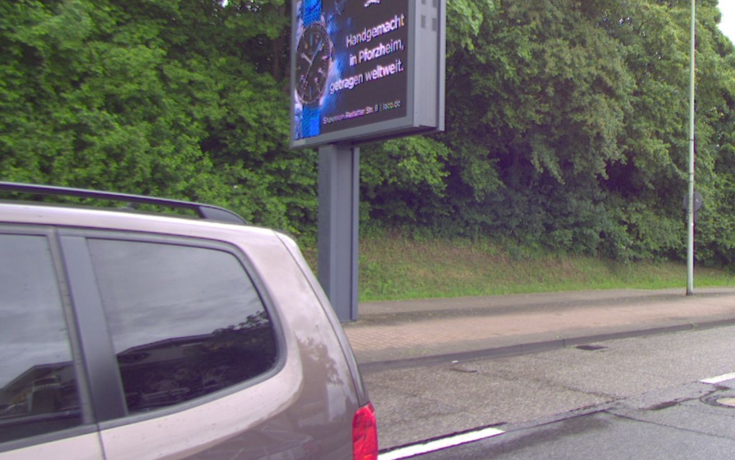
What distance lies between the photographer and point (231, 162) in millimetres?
16912

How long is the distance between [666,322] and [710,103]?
1605 centimetres

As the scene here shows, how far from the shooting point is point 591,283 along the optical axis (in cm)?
1967

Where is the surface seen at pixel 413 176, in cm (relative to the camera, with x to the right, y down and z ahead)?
(130, -142, 1820)

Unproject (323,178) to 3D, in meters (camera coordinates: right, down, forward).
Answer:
(-0.72, -0.85, 11.65)

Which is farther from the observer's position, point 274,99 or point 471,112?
point 471,112

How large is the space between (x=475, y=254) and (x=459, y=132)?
12.2 ft

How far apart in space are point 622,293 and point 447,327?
8.48 metres

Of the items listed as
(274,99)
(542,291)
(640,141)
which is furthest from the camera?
(640,141)

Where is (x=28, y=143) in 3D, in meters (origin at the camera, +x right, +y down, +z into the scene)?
(-6.08, -1.51, 13.11)

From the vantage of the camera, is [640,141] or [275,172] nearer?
[275,172]

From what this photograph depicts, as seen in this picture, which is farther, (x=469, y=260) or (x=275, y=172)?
(x=469, y=260)

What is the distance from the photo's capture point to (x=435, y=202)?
64.0 feet

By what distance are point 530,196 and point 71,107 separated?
1378 cm

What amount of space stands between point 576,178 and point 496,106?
630 cm

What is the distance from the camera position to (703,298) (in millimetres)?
16838

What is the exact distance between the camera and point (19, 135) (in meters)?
13.3

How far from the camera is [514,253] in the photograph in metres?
21.4

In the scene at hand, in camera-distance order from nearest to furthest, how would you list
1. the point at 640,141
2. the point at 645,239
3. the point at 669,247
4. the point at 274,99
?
1. the point at 274,99
2. the point at 640,141
3. the point at 645,239
4. the point at 669,247

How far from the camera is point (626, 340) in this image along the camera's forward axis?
10.5 m

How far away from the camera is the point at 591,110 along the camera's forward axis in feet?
60.1

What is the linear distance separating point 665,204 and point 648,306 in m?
12.6

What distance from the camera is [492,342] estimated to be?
979 centimetres
